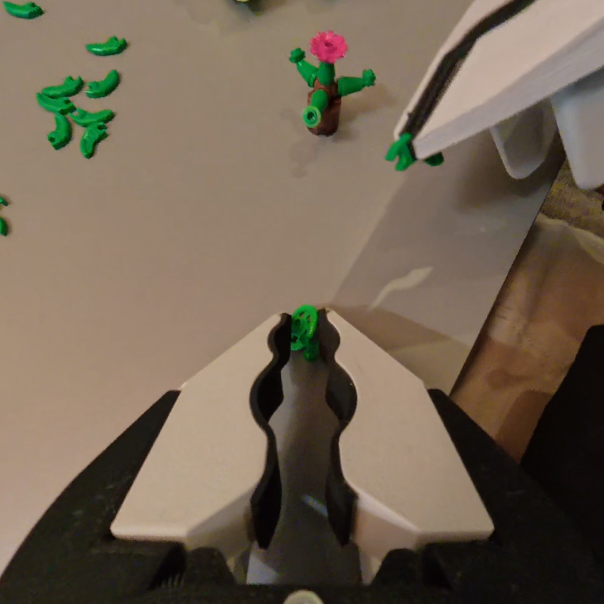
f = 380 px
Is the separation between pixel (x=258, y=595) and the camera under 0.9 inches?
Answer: no
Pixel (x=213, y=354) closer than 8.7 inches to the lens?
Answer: yes
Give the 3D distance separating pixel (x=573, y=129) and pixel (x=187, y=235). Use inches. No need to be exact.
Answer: 6
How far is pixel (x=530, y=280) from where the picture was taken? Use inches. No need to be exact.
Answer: 7
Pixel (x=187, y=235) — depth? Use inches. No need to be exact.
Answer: 7
